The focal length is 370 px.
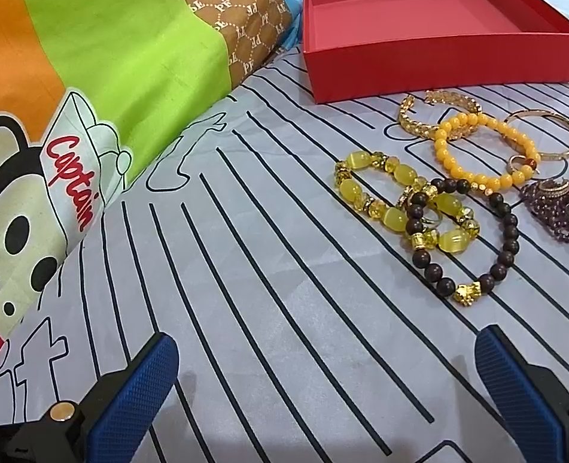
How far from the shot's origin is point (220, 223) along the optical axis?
0.655ft

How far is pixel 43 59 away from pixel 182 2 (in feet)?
0.486

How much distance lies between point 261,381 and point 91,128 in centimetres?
22.6

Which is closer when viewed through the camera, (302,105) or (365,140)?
(365,140)

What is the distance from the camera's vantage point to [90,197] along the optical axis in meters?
0.250

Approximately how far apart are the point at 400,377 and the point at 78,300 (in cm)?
16.9

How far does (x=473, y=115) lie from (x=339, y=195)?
0.333ft

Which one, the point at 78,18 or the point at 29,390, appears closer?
the point at 29,390

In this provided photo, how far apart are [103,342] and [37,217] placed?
12.6 cm

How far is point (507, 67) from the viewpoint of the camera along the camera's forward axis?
23.2cm

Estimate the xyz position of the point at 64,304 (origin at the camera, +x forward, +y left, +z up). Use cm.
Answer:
(18.2, 12.7, -4.2)

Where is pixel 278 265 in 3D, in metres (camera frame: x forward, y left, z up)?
(0.173, 0.003, -0.016)

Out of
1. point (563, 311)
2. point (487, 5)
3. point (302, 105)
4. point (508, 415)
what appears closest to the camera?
point (508, 415)

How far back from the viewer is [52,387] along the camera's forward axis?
14.7cm

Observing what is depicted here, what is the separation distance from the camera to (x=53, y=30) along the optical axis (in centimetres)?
21.3

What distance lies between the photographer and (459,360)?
0.121 metres

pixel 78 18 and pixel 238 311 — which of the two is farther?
pixel 78 18

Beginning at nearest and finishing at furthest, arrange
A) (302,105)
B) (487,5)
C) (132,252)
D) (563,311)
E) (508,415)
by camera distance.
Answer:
(508,415)
(563,311)
(132,252)
(302,105)
(487,5)

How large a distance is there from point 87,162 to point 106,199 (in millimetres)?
33

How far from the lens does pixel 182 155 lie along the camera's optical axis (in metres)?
0.255

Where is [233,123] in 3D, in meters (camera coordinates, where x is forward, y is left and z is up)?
(0.274, 0.040, 0.082)

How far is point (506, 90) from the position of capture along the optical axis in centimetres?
24.1

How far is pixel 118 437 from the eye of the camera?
74 mm
